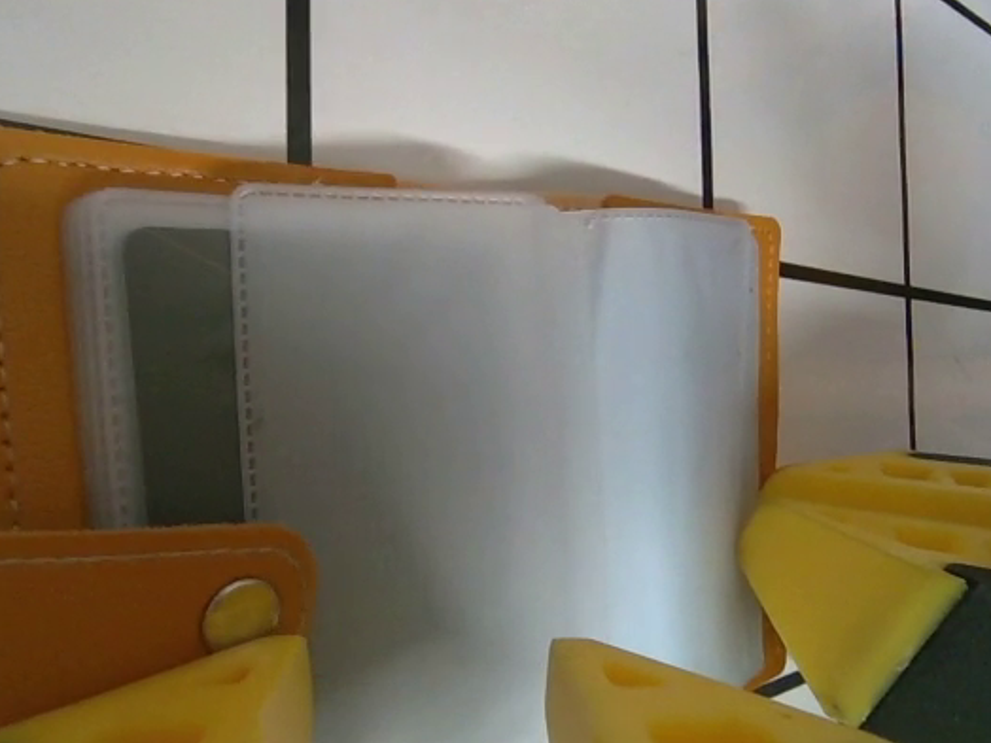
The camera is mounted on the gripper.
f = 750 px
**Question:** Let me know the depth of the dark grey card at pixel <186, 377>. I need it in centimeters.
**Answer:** 8.8 cm

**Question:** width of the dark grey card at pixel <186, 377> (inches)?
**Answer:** 0.4 in

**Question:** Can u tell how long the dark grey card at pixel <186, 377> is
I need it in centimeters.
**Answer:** 3.4 cm

